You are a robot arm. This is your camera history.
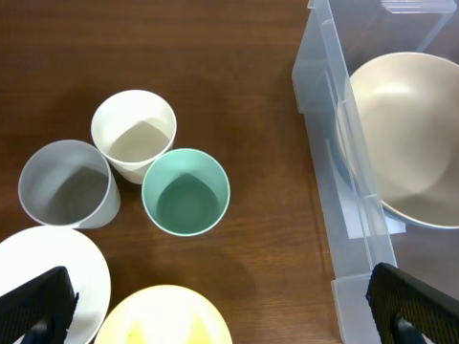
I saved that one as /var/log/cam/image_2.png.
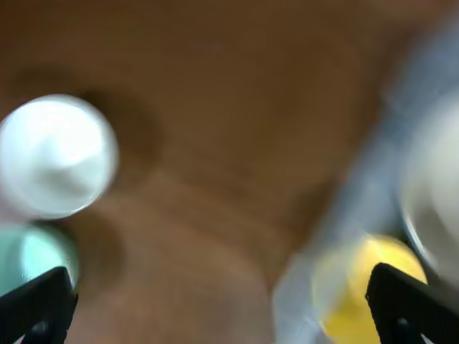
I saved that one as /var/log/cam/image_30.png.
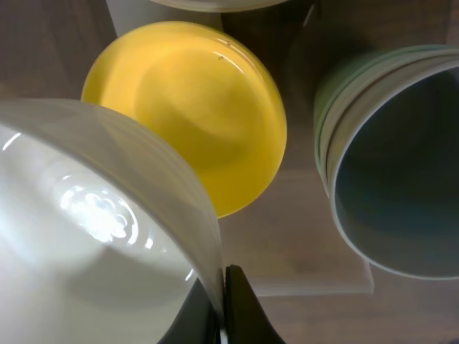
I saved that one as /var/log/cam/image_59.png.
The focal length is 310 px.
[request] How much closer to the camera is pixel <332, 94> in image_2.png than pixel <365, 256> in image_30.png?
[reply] 59 millimetres
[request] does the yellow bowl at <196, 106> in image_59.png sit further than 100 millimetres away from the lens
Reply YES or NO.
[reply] YES
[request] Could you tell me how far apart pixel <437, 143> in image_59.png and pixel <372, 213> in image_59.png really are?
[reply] ~65 millimetres
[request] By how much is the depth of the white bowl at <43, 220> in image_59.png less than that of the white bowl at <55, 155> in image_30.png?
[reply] 223 millimetres
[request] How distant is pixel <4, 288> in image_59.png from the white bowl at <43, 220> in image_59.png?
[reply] ~30 millimetres
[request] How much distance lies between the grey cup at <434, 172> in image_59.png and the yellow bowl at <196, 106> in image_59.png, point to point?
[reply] ~149 millimetres
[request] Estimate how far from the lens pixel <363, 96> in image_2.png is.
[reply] ~376 millimetres
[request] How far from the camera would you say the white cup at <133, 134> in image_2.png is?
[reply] ~346 millimetres
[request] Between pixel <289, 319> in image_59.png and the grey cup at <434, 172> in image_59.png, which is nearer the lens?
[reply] the grey cup at <434, 172> in image_59.png
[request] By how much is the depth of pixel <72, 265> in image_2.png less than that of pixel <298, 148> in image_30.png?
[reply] 61 millimetres
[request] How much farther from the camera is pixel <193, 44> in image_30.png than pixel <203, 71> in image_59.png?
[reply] 146 millimetres
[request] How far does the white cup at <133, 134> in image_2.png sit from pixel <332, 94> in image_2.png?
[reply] ~212 millimetres
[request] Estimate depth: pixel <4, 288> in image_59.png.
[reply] ~123 millimetres
